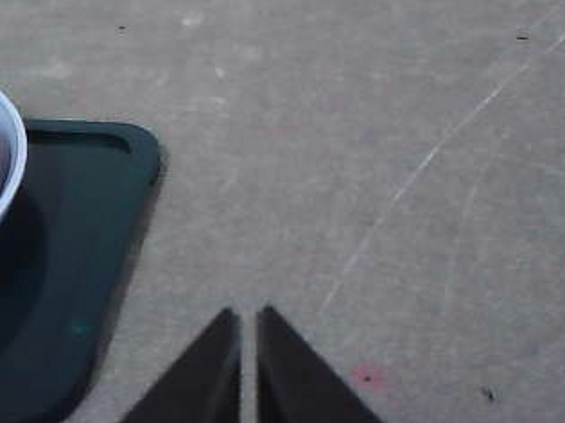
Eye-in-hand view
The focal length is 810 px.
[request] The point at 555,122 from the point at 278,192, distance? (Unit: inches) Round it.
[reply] Approx. 6 in.
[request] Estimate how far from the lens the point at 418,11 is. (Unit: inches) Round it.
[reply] Approx. 19 in.
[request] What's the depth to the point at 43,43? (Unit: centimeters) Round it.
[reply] Approx. 44 cm.
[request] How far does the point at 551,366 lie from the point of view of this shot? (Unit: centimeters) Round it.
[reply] Approx. 27 cm.
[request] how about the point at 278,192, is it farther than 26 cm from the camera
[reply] Yes.
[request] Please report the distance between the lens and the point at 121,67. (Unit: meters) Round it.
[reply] Approx. 0.42 m.
